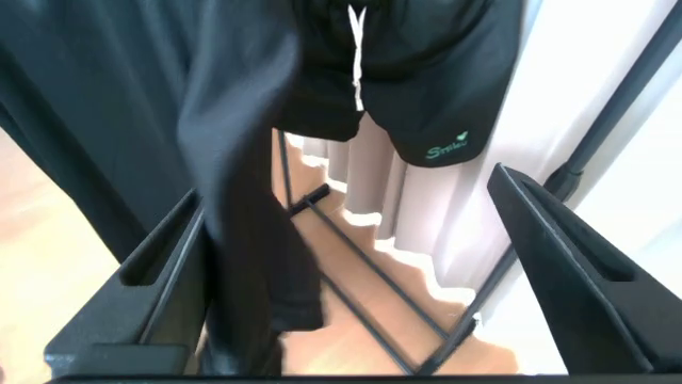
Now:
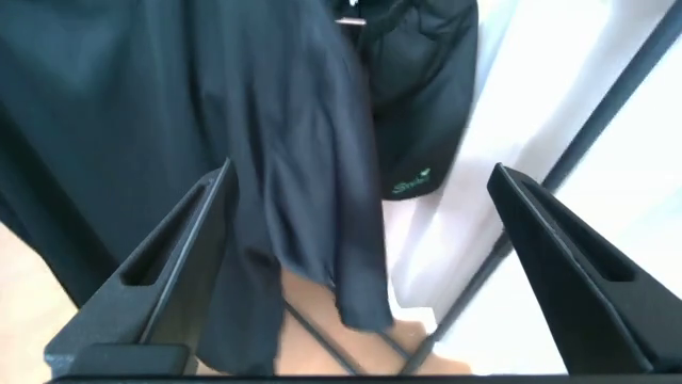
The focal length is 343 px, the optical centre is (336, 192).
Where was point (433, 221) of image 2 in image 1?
[472, 194]
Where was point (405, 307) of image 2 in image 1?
[444, 287]
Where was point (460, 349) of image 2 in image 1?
[501, 334]
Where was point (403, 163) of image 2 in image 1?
[437, 126]
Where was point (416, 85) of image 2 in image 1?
[450, 36]
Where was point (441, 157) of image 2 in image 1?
[481, 119]
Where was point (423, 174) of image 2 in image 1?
[460, 138]
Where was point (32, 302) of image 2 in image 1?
[101, 257]
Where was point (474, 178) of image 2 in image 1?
[520, 144]
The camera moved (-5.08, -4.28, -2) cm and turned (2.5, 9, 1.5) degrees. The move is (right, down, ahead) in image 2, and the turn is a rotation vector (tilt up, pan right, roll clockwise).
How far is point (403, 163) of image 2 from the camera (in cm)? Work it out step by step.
Match in image 1: (437, 126)
Lens distortion: small
With the camera's turn undone = (437, 126) rotated by (-2.5, -9, -1.5) degrees = (379, 141)
Parallax in x = 379 - 403 = -24 px
Pixels from centre = 379 - 336 = 43 px
Depth = (focal length * move right - pixels from centre * move ahead) / parallax = (343 * (-5.08) - 43 * (-2)) / (-24) = (-1742.44 - (-86)) / (-24) = -1656.44 / (-24) = 69.0 cm
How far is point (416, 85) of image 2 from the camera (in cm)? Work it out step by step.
Match in image 1: (450, 36)
Lens distortion: small
With the camera's turn undone = (450, 36) rotated by (-2.5, -9, -1.5) degrees = (388, 57)
Parallax in x = 388 - 416 = -28 px
Pixels from centre = 388 - 336 = 52 px
Depth = (focal length * move right - pixels from centre * move ahead) / parallax = (343 * (-5.08) - 52 * (-2)) / (-28) = (-1742.44 - (-104)) / (-28) = -1638.44 / (-28) = 58.5 cm
